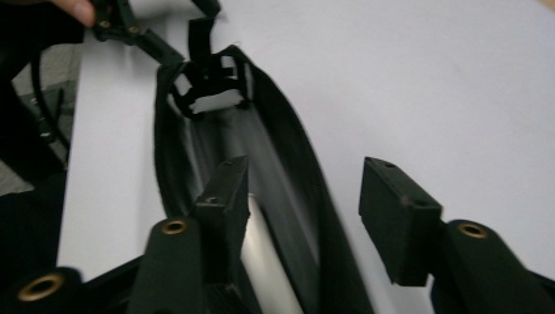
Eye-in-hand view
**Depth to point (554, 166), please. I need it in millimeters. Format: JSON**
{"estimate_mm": 212}

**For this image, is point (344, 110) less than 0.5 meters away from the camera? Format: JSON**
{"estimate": true}

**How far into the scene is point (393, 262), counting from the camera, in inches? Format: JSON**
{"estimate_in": 3.1}

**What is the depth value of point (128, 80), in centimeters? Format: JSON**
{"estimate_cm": 28.3}

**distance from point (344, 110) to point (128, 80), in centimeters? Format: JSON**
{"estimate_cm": 21.3}

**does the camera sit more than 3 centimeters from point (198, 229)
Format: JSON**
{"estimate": true}

